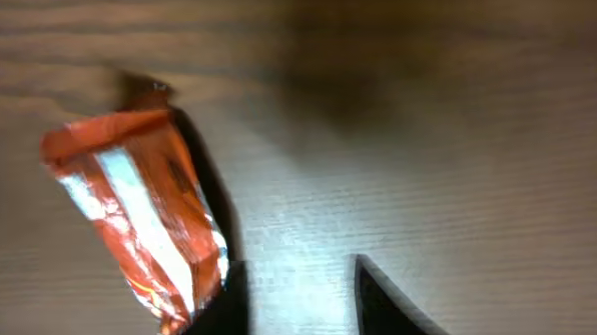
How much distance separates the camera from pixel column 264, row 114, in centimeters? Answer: 13.9
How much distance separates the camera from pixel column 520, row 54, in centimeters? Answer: 12.4
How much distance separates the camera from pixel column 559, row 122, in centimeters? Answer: 12.9
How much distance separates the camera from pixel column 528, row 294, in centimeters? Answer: 14.6
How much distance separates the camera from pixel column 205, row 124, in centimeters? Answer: 14.2
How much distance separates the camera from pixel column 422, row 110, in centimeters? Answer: 13.3
